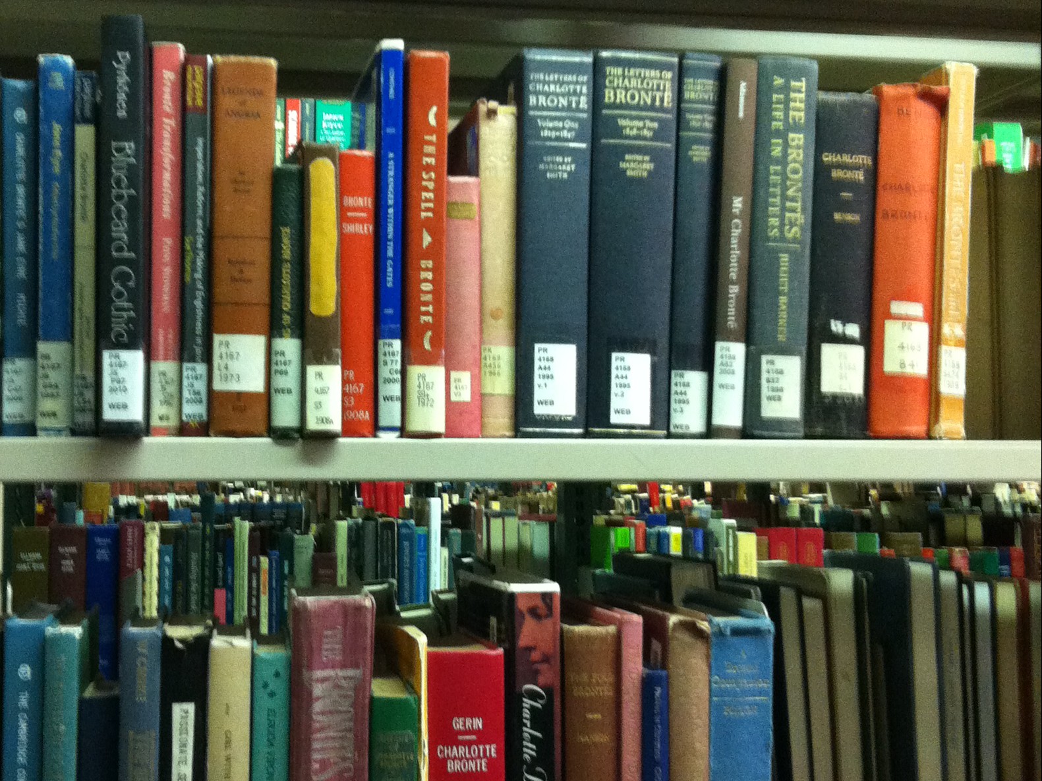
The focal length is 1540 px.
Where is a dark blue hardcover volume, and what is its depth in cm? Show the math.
Location: (121, 227)
Endpoints: (121, 433), (124, 18)
Span in the image = √((124 - 121)² + (433 - 18)²) = 415 px
True span ≈ 23.0 cm
Distance = focal length · true span / span in the image = 1540 · 23.0 / 415 = 85.3 cm
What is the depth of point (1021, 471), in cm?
94.8
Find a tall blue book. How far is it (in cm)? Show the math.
Location: (389, 223)
Endpoints: (385, 41), (389, 435)
Span in the image = √((389 - 385)² + (435 - 41)²) = 394 px
True span ≈ 22.9 cm
Distance = focal length · true span / span in the image = 1540 · 22.9 / 394 = 89.5 cm
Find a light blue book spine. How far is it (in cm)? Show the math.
Location: (55, 245)
Endpoints: (52, 435), (55, 54)
Span in the image = √((55 - 52)² + (435 - 54)²) = 381 px
True span ≈ 21.4 cm
Distance = focal length · true span / span in the image = 1540 · 21.4 / 381 = 86.5 cm
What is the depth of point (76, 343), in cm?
86.3
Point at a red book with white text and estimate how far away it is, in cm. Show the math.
Location: (167, 240)
Endpoints: (164, 433), (167, 43)
Span in the image = √((167 - 164)² + (433 - 43)²) = 390 px
True span ≈ 22.0 cm
Distance = focal length · true span / span in the image = 1540 · 22.0 / 390 = 86.9 cm
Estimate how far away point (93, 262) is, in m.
0.87
